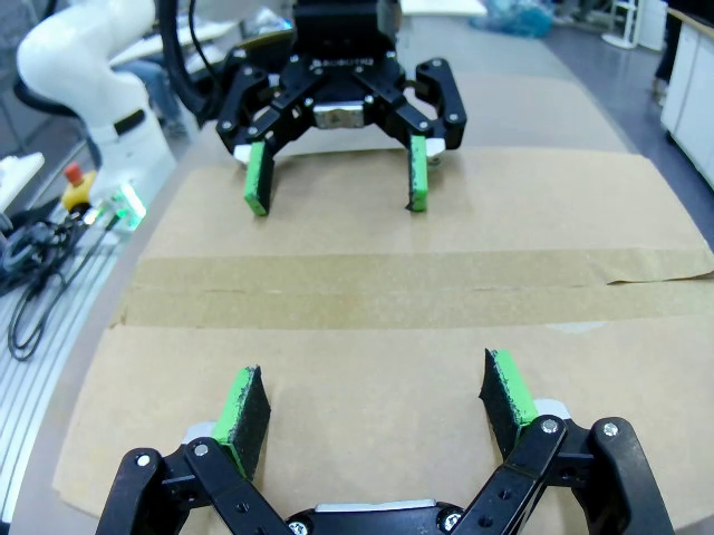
Distance to the surface at [659, 21] exceeds distance to the surface at [469, 494] by how much? Tell me briefly.
About 268.0 centimetres.
Which is closer: the surface at [570, 62], the surface at [125, 97]? Answer in a sentence.
It's the surface at [125, 97].
Which is further into the scene, the surface at [523, 389] or the surface at [116, 137]? Answer in a sentence.
The surface at [116, 137] lies farther out.
The surface at [242, 391] — depth? Tell me briefly.
Looks like 11.8 centimetres.
